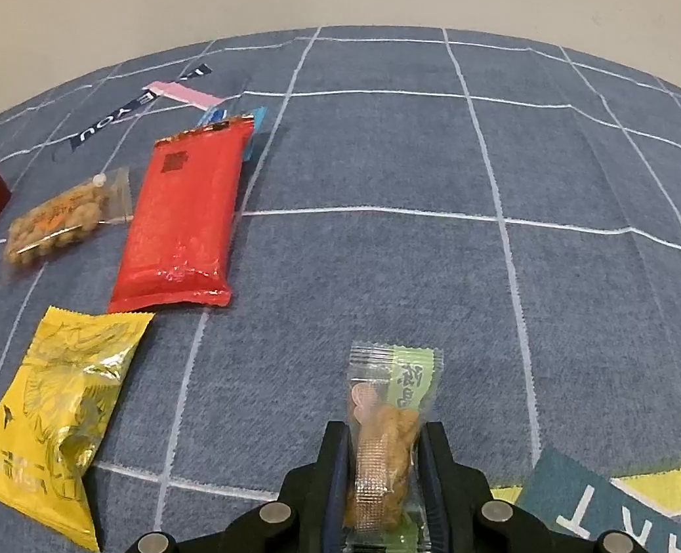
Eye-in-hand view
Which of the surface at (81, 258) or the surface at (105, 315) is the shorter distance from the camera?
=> the surface at (105, 315)
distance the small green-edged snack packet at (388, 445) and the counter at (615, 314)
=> 11.4 centimetres
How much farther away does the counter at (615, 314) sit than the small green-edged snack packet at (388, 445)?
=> 3.9 centimetres
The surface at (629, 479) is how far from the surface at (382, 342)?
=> 10.4 centimetres
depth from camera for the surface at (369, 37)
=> 33.8 centimetres
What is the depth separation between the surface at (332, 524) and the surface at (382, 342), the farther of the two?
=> 6.8 centimetres
